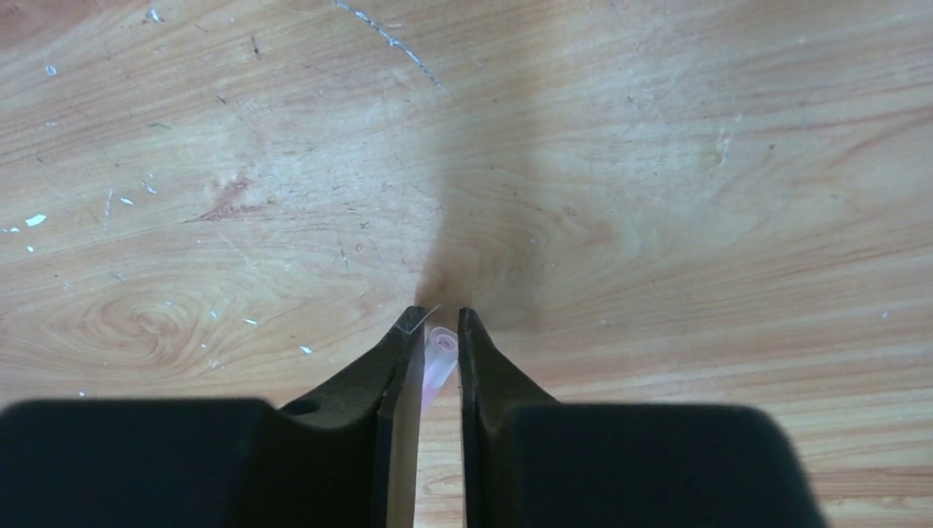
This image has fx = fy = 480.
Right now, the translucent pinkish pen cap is 0.7 centimeters from the gripper tips.
